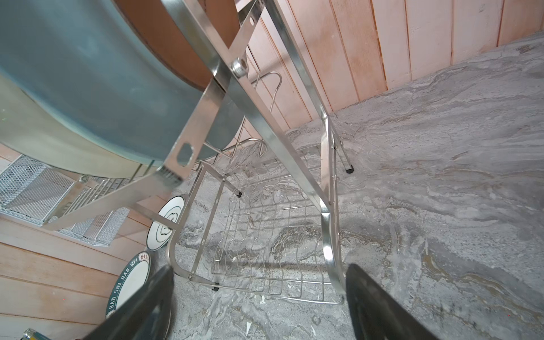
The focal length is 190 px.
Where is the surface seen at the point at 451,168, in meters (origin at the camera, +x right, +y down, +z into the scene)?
(0.308, 0.002, 0.303)

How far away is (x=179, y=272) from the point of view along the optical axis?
0.374 meters

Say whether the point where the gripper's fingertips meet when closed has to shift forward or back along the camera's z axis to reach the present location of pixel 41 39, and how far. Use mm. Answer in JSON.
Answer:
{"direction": "back", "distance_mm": 17}

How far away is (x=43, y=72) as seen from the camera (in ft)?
0.263

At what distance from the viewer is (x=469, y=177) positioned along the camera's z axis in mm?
284

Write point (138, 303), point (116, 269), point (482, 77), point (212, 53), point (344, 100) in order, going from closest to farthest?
point (138, 303), point (212, 53), point (482, 77), point (344, 100), point (116, 269)

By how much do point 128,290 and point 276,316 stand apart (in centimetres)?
56.2

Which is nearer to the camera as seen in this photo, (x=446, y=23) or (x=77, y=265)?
(x=446, y=23)

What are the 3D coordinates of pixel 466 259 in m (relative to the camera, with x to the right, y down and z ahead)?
(0.263, 0.110, 0.240)

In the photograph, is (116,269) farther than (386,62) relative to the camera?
Yes

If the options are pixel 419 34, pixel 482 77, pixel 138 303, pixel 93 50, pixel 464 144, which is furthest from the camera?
pixel 419 34

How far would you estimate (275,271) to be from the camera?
0.378 m

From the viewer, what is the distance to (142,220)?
0.825 m

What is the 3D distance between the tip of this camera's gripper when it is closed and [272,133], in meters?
0.092

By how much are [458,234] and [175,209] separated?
0.788 m

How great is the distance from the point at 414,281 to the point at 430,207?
0.107 meters

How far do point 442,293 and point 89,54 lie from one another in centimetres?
39.3

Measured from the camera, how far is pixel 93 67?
9.0 cm

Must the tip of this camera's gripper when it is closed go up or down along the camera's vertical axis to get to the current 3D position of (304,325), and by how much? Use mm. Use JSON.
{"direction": "down", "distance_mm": 186}

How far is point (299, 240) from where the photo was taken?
0.384 m

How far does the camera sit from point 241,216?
20.54 inches

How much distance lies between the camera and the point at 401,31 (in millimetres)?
398

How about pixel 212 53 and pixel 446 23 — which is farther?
pixel 446 23

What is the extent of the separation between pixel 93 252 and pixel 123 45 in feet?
2.792

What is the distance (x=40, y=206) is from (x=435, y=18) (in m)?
1.085

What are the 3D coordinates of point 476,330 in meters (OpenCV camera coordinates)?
(0.239, 0.167, 0.208)

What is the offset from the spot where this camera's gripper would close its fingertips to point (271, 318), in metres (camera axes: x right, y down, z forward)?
(0.025, 0.200, 0.239)
